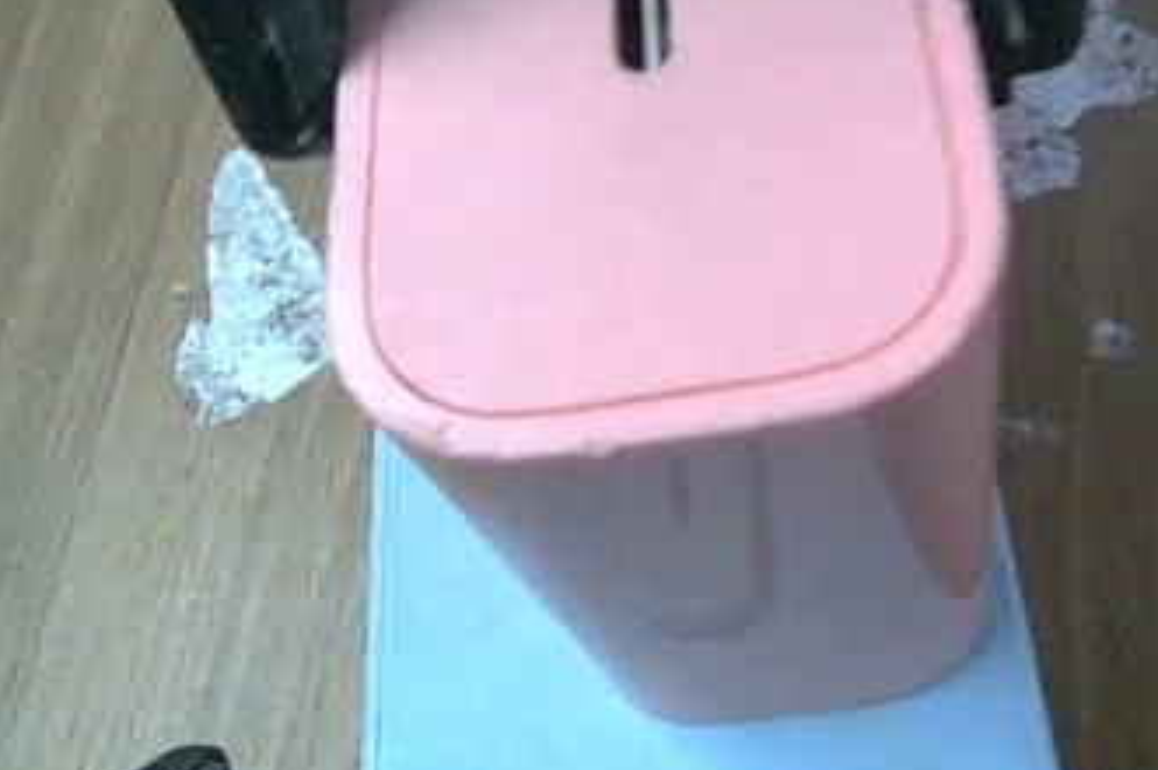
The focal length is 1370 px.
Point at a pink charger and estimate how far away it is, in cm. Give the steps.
Pixel: (669, 204)
Endpoints: (334, 201), (1002, 201)
Apparent size = 1002 - 334 = 668 px
True size ≈ 2.7 cm
Distance = focal length × true size / apparent size = 1370 × 2.7 / 668 = 5.5 cm
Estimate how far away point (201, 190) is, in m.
0.15
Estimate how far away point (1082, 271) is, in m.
0.13
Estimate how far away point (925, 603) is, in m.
0.07
